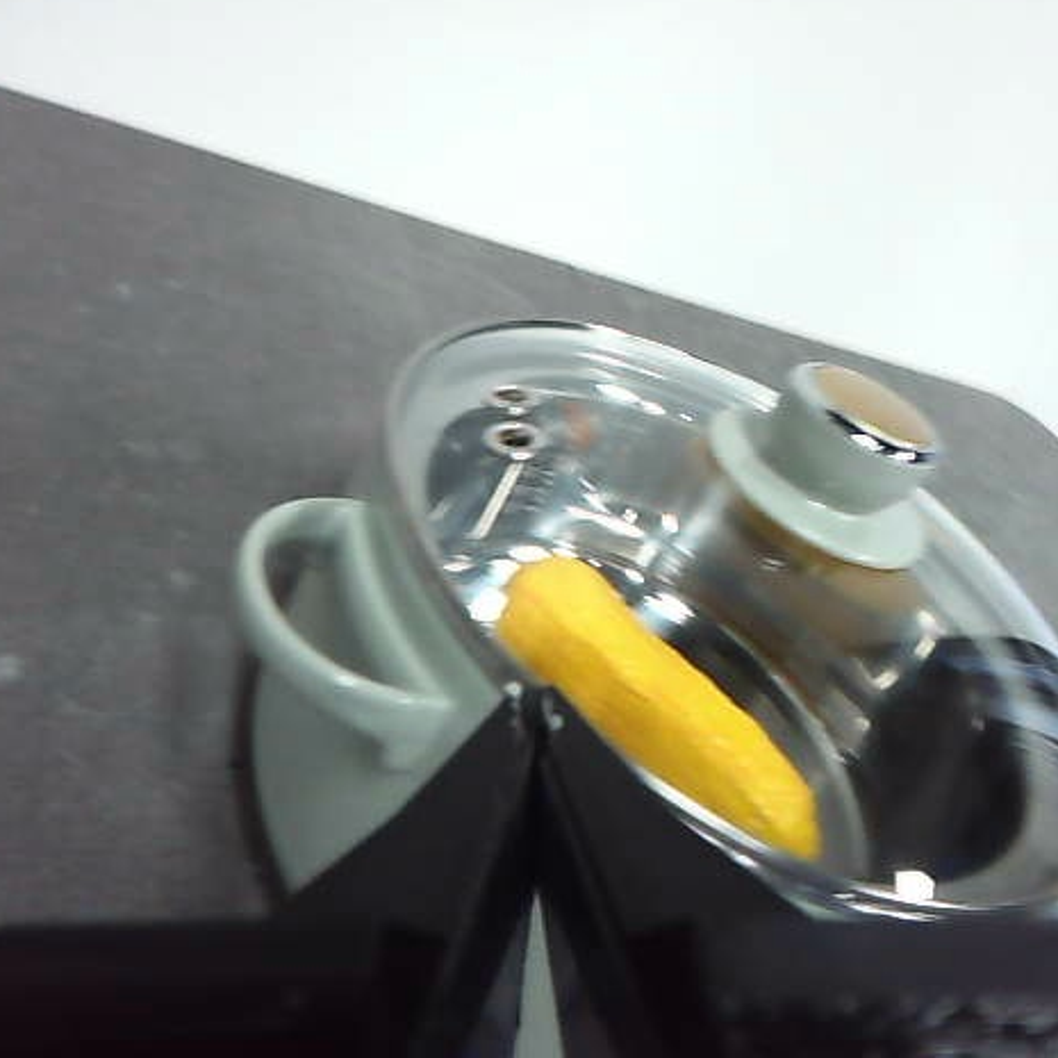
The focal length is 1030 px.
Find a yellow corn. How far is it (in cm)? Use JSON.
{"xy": [654, 699], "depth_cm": 32.4}
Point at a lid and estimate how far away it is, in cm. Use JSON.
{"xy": [767, 626], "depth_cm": 38.6}
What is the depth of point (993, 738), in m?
0.322
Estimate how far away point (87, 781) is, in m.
0.318
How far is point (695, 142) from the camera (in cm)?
82.5
